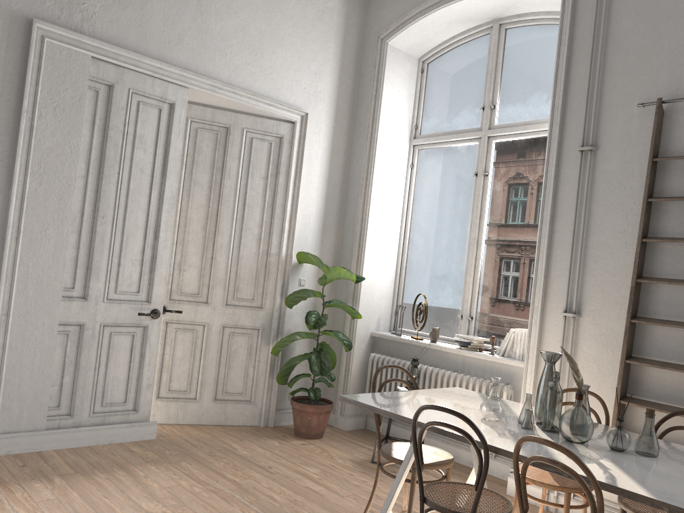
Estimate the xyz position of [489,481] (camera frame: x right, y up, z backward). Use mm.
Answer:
(1139, -1733, -4614)

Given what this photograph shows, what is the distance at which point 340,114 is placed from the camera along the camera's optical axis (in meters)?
5.92

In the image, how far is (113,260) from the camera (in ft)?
14.8

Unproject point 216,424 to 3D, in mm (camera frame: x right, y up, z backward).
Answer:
(-1120, -1494, -5343)

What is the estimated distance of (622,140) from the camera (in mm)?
4038

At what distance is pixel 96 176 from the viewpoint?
14.5 ft

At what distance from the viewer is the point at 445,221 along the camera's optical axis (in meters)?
5.70

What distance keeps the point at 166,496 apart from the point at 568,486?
7.65 ft

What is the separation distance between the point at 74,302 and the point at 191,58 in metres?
2.12

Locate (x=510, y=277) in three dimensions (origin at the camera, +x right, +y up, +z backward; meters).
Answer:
(1.44, -0.18, -5.13)

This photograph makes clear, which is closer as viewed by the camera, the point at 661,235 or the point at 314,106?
the point at 661,235

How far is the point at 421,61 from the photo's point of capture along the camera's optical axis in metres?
6.09

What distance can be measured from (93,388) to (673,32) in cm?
469

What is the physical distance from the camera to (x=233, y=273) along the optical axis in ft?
17.7

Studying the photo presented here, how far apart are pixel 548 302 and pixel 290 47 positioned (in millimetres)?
3187

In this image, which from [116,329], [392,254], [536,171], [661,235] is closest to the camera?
[661,235]

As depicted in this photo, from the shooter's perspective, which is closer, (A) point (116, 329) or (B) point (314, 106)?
(A) point (116, 329)

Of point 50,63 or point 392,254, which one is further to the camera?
point 392,254

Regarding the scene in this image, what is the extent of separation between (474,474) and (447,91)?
12.0 ft

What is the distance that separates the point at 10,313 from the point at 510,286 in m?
3.82

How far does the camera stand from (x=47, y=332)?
419cm

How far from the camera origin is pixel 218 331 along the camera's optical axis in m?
5.34

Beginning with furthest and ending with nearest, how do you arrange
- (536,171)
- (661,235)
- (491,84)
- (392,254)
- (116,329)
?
(392,254) → (491,84) → (536,171) → (116,329) → (661,235)
